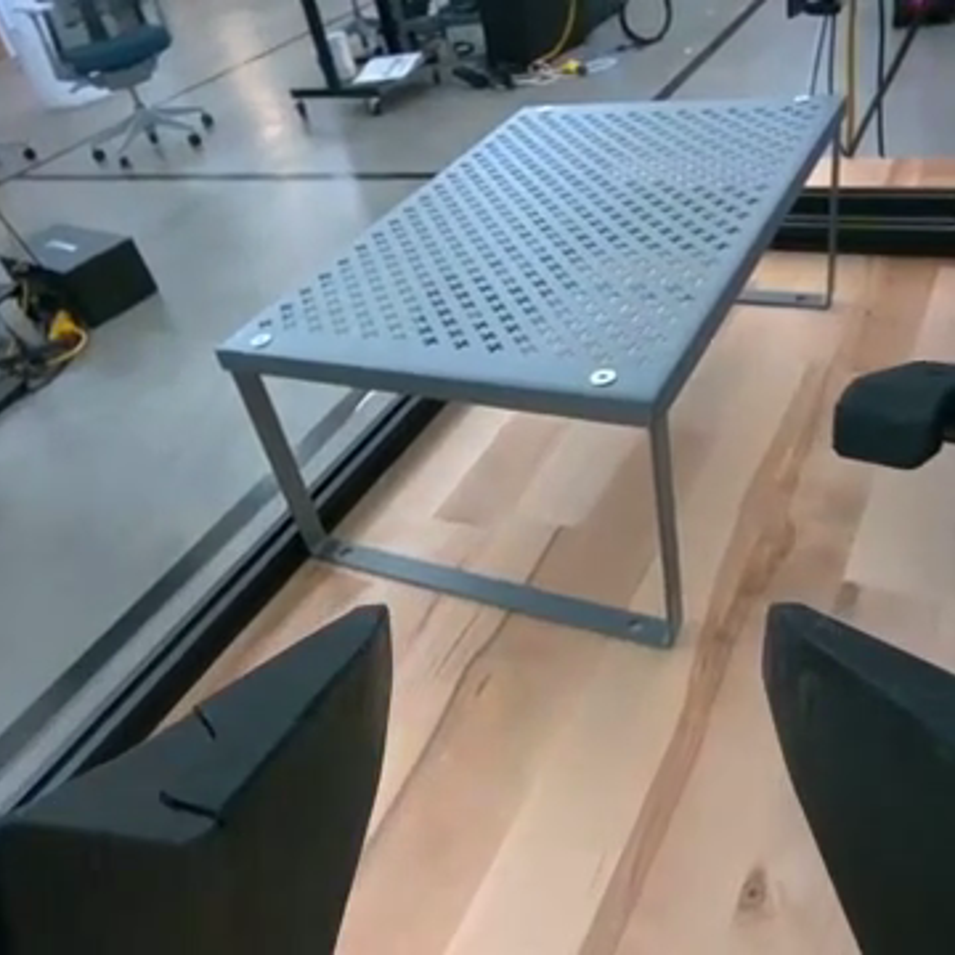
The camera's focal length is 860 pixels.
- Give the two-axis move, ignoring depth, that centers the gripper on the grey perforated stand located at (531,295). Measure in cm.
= 0.0 to the left, 0.5 up
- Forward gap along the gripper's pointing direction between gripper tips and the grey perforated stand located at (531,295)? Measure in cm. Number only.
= 28.6
